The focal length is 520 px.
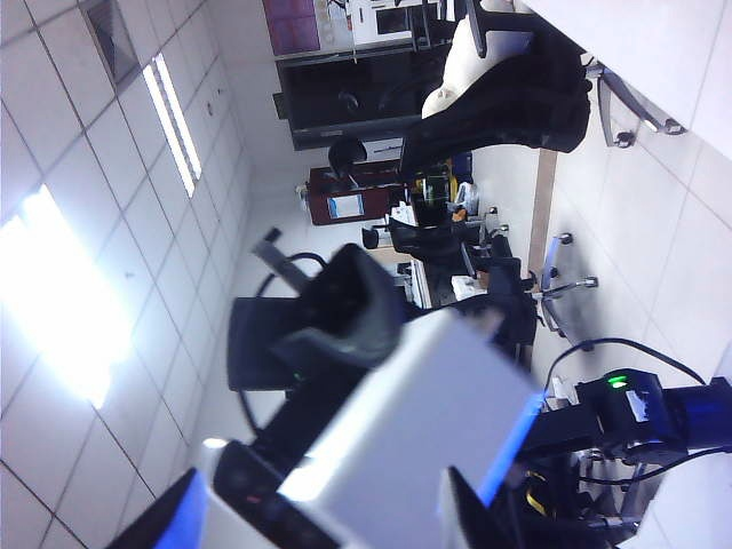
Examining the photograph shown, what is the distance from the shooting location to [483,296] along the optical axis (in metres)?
2.967

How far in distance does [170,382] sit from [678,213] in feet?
11.443

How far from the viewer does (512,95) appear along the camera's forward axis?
176.6 centimetres

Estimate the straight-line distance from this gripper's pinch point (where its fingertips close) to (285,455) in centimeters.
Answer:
16.9

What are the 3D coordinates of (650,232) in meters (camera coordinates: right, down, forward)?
(1.088, -0.156, 2.050)

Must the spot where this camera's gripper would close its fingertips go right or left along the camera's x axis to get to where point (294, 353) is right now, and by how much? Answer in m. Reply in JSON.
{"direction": "left", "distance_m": 0.028}

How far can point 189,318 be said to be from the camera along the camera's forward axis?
4333 mm

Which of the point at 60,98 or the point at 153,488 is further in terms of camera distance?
the point at 153,488

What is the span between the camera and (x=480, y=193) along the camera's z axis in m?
4.981

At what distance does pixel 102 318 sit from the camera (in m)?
3.124

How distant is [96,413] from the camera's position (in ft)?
9.772

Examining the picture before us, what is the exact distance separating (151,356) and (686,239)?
3.300 meters

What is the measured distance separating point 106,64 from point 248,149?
9.422ft

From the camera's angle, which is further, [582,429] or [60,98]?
[60,98]

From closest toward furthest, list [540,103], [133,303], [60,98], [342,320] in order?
[342,320]
[540,103]
[60,98]
[133,303]

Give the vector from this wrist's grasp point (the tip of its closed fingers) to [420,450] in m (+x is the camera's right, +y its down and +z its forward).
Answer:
(0.023, 0.017, 0.062)

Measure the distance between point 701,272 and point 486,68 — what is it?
994 mm

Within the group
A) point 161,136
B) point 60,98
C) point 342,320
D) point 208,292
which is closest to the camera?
point 342,320

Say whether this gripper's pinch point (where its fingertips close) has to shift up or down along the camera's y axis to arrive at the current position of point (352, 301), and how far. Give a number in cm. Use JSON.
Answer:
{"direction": "up", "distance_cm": 2.4}

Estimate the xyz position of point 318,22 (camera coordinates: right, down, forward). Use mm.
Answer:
(-579, -2678, 5589)

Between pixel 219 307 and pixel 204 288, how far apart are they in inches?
15.70

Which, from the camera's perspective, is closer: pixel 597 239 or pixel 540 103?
pixel 540 103

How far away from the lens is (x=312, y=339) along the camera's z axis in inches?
9.14

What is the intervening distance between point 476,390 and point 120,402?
354.5 centimetres

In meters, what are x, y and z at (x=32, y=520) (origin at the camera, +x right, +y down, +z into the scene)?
(-1.596, 1.165, 2.431)

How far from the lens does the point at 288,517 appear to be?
0.788 feet

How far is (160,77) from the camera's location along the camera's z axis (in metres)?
4.214
